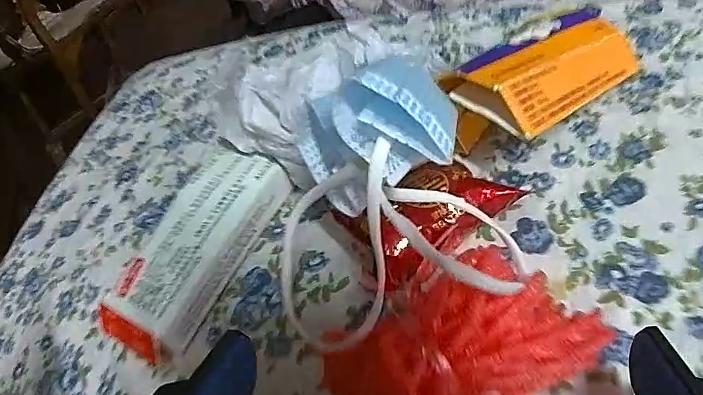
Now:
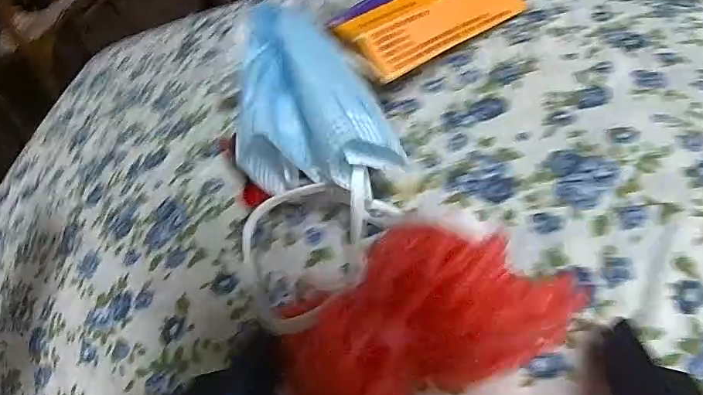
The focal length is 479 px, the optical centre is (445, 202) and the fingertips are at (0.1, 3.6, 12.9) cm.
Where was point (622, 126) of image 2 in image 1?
out of view
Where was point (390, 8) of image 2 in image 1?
[517, 60]
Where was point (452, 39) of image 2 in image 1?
[575, 101]
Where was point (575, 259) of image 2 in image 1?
out of view
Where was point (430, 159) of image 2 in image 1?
[576, 249]
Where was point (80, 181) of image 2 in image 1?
[134, 225]
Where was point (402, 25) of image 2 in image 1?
[532, 80]
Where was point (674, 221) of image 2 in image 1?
out of view
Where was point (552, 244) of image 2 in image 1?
out of view
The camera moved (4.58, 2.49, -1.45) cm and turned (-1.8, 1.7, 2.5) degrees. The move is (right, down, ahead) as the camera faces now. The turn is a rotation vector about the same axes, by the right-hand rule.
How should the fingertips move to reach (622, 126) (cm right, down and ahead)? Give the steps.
In image 1: out of view, so can't triangulate
Depth by eye ≈ 16.8 cm
Right of the camera ≈ 6.6 cm
Down from the camera ≈ -2.8 cm
From the fingertips = (right, down, depth) - fingertips = (6.6, -2.8, 16.8) - (0.1, 3.6, 12.9) = (6.5, -6.4, 3.9) cm
Would closing now pinch that exact spot? no
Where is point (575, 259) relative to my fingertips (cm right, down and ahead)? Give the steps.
In image 1: out of view, so can't triangulate
Depth by eye ≈ 13.7 cm
Right of the camera = (x - centre x) · depth / focal length = (575 - 445) · 13.7 / 479 = 3.7 cm
Down from the camera = (y - centre y) · depth / focal length = (259 - 202) · 13.7 / 479 = 1.6 cm
From the fingertips = (right, down, depth) - fingertips = (3.7, 1.6, 13.7) - (0.1, 3.6, 12.9) = (3.6, -2.0, 0.8) cm
Would closing now pinch that exact spot? maybe
